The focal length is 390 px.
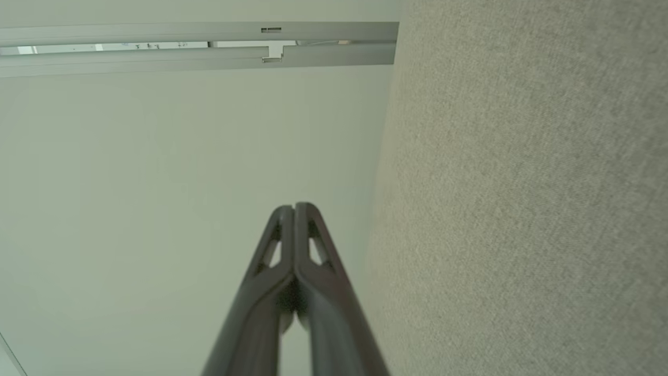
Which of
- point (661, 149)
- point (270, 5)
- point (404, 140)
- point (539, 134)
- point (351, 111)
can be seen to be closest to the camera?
point (661, 149)

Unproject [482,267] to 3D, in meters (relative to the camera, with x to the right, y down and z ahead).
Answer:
(0.087, 0.047, 0.243)

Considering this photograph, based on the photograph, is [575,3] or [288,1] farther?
[288,1]

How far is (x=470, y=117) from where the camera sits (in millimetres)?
249

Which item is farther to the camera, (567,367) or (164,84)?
(164,84)

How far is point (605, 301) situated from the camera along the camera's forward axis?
16.5 cm

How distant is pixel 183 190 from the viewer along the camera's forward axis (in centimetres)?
72.9

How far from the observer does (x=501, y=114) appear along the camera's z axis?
0.720ft

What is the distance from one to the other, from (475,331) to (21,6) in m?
0.722

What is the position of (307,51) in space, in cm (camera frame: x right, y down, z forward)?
(-4.4, -23.1, 65.7)

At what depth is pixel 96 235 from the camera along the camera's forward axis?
2.403ft

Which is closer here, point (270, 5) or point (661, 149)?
point (661, 149)

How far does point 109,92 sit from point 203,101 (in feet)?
0.515

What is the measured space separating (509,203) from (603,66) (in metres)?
0.080

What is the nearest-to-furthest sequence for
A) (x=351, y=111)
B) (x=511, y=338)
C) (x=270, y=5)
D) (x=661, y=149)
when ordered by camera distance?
(x=661, y=149), (x=511, y=338), (x=270, y=5), (x=351, y=111)

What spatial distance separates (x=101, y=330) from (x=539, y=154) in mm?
992

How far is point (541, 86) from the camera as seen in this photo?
0.624 ft

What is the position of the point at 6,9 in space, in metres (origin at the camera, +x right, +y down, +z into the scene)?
(-0.496, -0.274, 0.522)

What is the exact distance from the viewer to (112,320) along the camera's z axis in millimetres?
851

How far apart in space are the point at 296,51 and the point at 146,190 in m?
0.382

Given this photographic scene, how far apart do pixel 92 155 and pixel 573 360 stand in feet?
2.393

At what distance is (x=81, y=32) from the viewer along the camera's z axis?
558mm

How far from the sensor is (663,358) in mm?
145
